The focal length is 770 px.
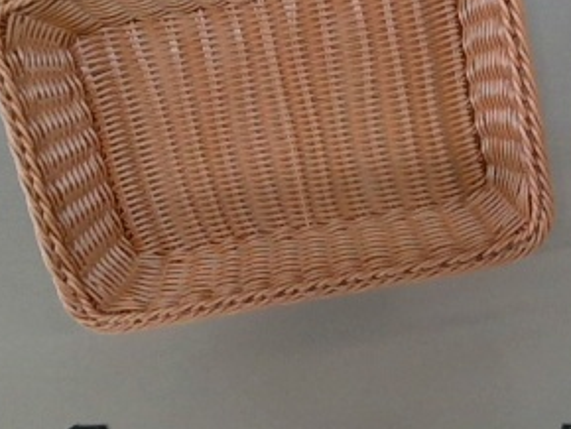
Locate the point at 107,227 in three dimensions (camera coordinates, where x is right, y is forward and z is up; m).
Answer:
(-0.127, 0.578, -0.008)

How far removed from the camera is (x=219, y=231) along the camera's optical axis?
0.58 m

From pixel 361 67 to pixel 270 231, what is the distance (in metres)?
0.14

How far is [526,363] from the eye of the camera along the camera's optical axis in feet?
1.91

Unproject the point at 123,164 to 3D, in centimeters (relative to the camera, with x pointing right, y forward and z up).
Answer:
(-11.6, 57.4, 3.8)

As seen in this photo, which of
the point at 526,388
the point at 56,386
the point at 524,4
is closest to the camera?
the point at 524,4

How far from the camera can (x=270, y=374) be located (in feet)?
1.99

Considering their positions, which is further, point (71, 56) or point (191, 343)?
point (191, 343)

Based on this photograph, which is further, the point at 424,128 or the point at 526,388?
the point at 526,388

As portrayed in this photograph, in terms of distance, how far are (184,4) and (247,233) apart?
17.1cm

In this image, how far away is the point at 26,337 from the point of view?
2.032 ft

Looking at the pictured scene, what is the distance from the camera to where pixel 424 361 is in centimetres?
59.1

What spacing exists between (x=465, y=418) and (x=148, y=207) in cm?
29.3

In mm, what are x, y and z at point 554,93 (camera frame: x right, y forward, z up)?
(194, 527, 87)

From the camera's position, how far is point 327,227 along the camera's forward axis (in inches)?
22.39

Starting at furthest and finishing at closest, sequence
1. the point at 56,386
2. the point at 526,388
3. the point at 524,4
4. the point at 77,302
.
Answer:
the point at 56,386 → the point at 526,388 → the point at 77,302 → the point at 524,4

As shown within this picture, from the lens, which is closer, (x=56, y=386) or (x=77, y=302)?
(x=77, y=302)

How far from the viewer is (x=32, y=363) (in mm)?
624

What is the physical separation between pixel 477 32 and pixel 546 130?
9.2 cm

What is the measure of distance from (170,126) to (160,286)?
0.12m

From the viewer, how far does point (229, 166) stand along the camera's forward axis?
566mm

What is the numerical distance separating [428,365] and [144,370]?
0.717ft

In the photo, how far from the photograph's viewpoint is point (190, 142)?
0.56 meters
